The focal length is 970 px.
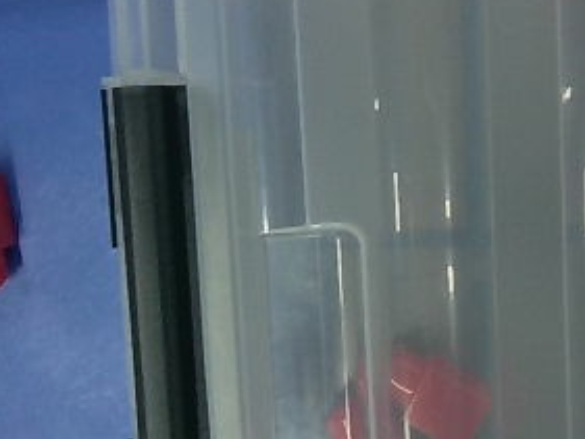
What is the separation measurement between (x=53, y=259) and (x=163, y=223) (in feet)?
0.661

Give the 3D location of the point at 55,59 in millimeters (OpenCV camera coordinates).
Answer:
(-114, -78, 485)

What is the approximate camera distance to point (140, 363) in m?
0.313

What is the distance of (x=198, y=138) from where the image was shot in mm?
315

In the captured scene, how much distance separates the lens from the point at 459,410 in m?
0.337

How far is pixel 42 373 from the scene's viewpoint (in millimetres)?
502

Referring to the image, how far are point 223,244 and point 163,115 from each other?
46 millimetres

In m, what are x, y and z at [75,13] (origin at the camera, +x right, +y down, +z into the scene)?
(-0.103, -0.099, 0.482)

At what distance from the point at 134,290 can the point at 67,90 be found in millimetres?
203

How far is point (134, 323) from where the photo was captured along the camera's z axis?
0.313 meters

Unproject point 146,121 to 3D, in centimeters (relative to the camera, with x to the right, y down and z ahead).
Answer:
(-4.5, -3.0, 30.8)

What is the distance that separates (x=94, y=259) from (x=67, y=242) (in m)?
0.016

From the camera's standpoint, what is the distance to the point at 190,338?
316mm

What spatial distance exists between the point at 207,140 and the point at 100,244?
191 mm

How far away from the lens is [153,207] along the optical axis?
31.0 centimetres

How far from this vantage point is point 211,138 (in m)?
0.317

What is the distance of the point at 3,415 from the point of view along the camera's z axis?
507mm
